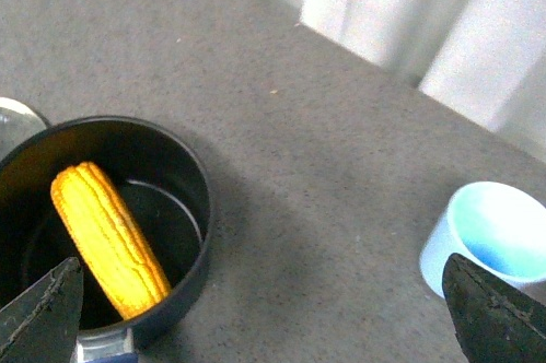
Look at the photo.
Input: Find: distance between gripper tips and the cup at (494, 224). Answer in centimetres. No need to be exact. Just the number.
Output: 31
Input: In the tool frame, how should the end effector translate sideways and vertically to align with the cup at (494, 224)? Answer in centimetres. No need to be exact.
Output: 20 to the right and 13 down
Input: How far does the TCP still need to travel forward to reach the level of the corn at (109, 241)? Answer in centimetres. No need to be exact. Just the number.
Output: 18
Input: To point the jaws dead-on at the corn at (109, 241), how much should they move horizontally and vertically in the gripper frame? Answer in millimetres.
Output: 95 to the left and 139 down
